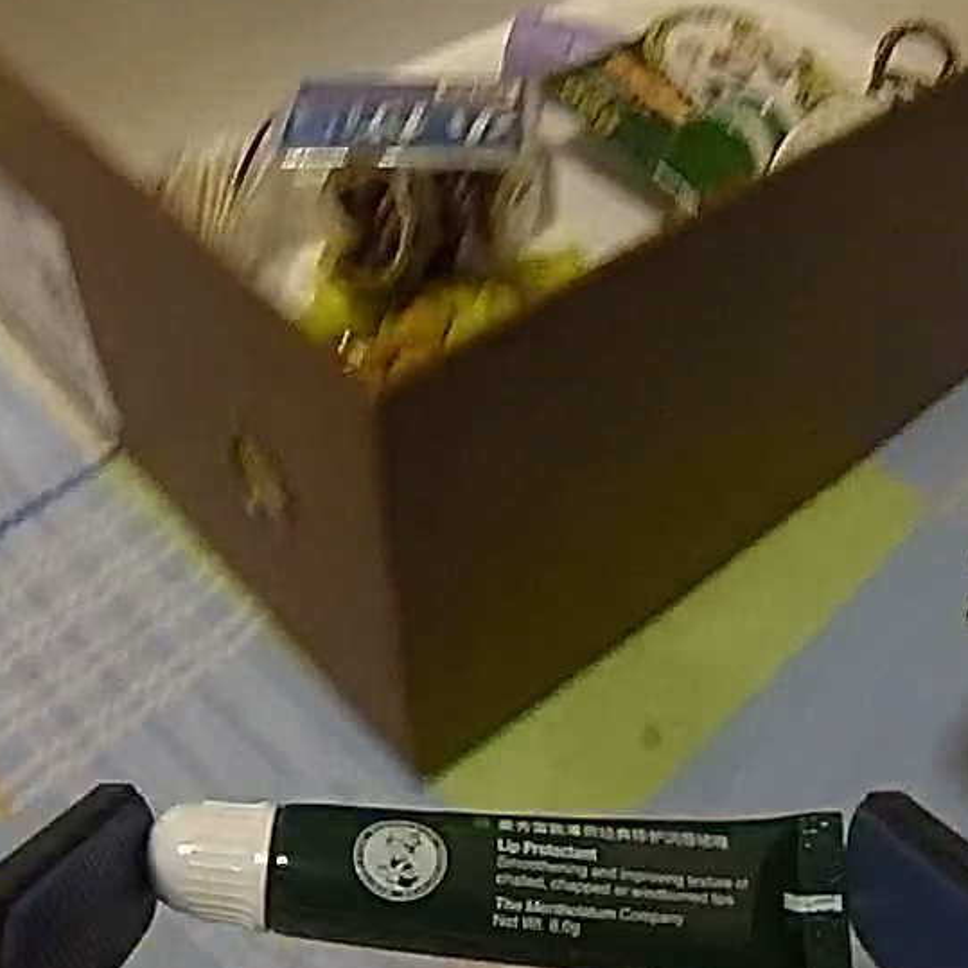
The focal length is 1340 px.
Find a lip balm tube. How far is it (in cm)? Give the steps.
Position in the image: (733, 902)
Edge pixels: (500, 962), (503, 814)
Size in pixels = √((503 − 500)² + (962 − 814)²) = 148 px
True size ≈ 1.7 cm
Depth = focal length × true size / size in pixels = 1340 × 1.7 / 148 = 15.4 cm
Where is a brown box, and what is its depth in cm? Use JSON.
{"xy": [464, 530], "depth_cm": 23.6}
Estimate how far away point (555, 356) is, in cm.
22.3
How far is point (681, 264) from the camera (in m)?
0.233
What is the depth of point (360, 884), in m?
0.141
